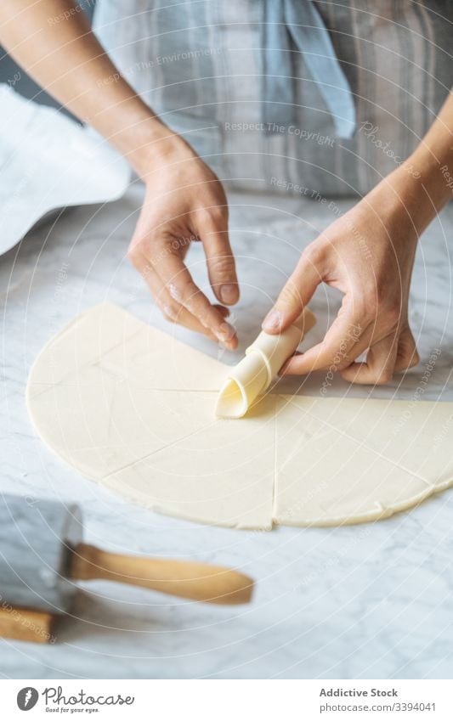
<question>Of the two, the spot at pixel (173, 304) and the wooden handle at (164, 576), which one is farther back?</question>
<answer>The spot at pixel (173, 304)</answer>
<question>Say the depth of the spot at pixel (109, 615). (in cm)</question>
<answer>69.9 centimetres</answer>
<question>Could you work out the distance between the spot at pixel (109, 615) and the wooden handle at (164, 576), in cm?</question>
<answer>4.1 centimetres</answer>
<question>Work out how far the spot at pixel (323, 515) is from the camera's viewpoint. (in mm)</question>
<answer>747 millimetres</answer>
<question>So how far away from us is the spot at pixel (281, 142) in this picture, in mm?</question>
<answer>1002 millimetres</answer>
